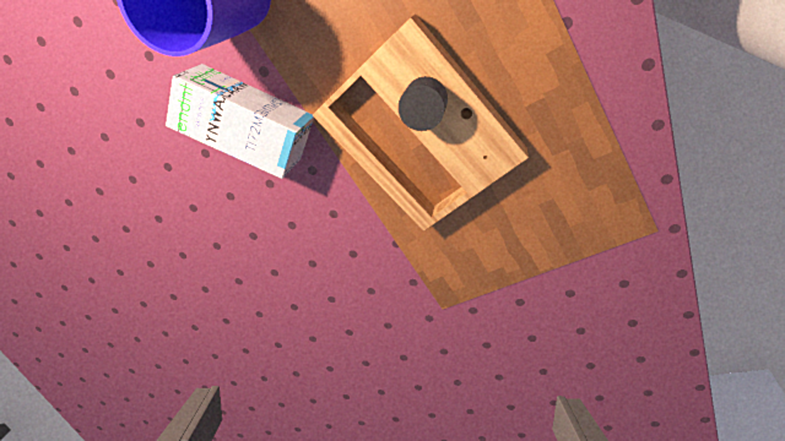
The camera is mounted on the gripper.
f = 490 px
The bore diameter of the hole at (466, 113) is 1.1 centimeters.
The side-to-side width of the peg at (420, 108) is 4.1 centimeters.
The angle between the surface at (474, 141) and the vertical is 90 deg.
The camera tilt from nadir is 32 deg.
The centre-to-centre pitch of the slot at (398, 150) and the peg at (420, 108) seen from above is 6.0 centimeters.
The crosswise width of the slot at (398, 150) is 4.8 centimeters.
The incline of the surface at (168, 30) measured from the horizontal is 89 deg.
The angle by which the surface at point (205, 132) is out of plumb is 90 deg.
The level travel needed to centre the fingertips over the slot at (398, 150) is 9.6 centimeters.
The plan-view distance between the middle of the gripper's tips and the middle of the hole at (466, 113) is 3.0 centimeters.
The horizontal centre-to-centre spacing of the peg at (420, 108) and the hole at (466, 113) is 4.0 centimeters.
